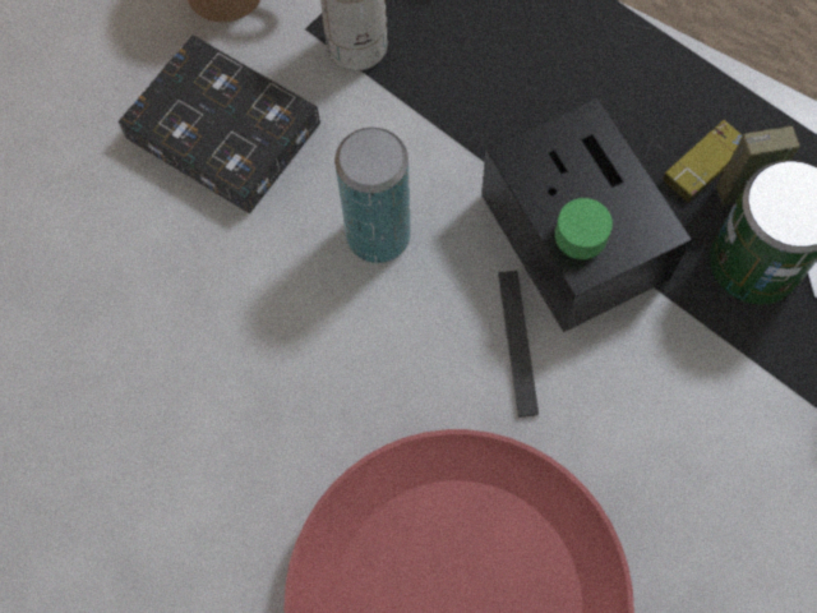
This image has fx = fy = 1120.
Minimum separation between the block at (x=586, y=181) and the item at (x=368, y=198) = 2.6 in
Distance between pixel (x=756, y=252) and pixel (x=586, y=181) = 5.3 in
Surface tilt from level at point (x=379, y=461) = 49 deg
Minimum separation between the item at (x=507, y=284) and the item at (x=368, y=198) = 3.0 in
